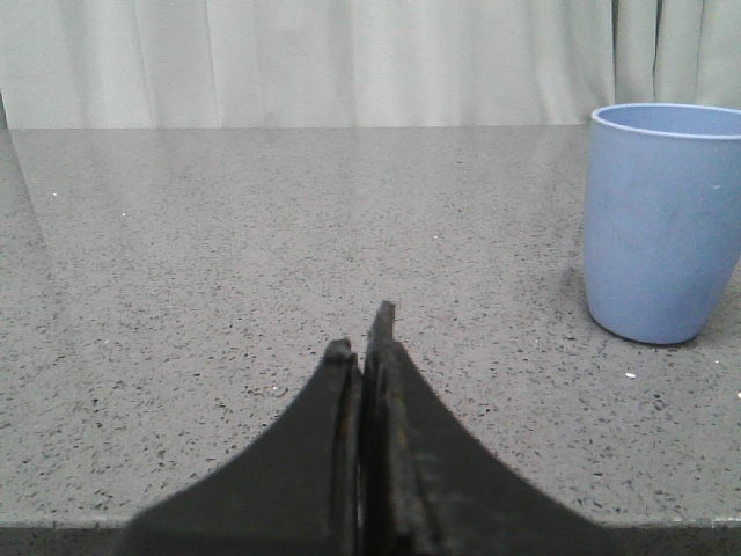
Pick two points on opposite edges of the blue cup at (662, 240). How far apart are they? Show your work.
Actual size ≈ 12.0 cm
Edge pixels: (662, 104), (662, 343)
Apparent size = 343 - 104 = 239 px
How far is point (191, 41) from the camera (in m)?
0.72
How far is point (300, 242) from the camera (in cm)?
40.7
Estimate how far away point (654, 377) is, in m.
0.26
